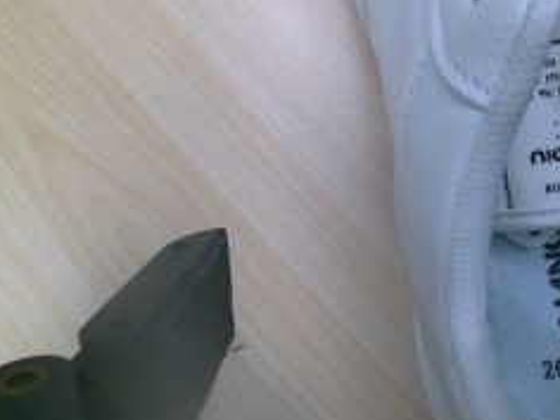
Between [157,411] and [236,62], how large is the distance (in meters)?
0.157

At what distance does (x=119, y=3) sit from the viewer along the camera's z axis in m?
0.218

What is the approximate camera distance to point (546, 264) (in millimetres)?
132

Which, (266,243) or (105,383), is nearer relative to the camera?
(105,383)

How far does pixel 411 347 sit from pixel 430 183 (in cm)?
9.8

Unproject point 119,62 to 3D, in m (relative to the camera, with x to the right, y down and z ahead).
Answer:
(-0.060, -0.057, 0.214)

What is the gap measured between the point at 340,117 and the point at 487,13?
112 millimetres

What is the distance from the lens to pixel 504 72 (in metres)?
0.079

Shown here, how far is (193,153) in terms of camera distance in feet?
0.662

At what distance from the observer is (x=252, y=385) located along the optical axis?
0.184 m

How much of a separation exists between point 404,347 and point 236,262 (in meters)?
0.068

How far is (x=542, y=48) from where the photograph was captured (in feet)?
0.245

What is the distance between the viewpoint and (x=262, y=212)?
0.193 meters

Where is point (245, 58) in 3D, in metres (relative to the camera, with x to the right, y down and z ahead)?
(-0.012, -0.058, 0.204)

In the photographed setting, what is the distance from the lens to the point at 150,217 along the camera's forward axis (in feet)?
0.658

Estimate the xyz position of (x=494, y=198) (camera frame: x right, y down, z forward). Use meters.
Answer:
(0.038, -0.002, 0.088)

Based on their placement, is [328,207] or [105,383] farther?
[328,207]

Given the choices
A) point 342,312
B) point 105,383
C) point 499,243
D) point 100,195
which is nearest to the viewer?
point 105,383

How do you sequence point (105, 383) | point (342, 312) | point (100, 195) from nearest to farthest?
point (105, 383) → point (342, 312) → point (100, 195)

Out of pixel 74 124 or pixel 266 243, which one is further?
pixel 74 124

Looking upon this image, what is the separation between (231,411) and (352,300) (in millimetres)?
58

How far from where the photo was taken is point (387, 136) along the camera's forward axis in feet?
0.619
